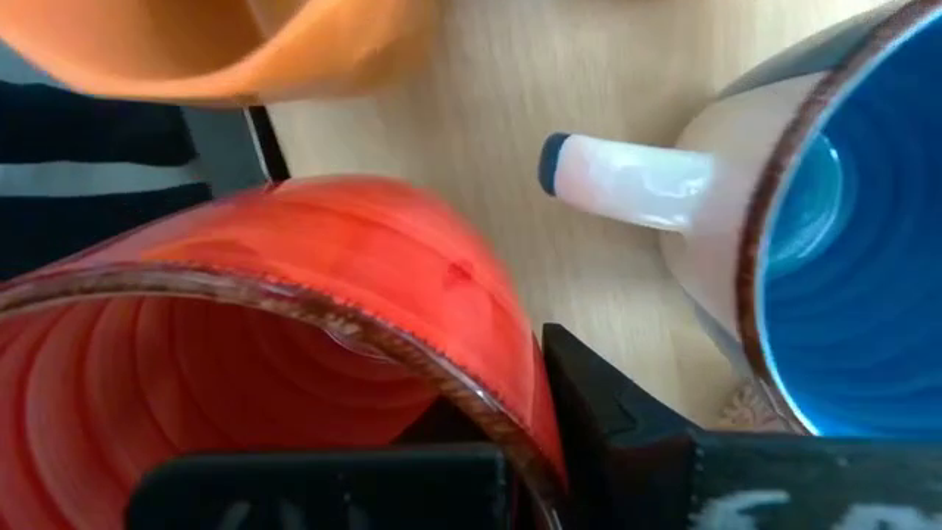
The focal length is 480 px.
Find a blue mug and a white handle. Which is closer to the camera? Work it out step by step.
Blue mug: at (813, 243), depth ≈ 16.0 cm
White handle: at (633, 183), depth ≈ 9.6 cm
Compare the depths: 9.6 < 16.0
Answer: white handle
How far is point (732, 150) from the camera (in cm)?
8.6
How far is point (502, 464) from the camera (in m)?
0.035
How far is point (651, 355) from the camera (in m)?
0.190
